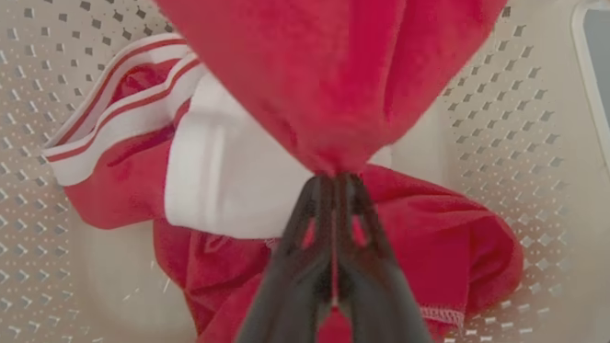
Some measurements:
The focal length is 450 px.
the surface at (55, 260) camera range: 253 millimeters
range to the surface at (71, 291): 252 millimeters
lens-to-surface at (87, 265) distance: 261 millimeters
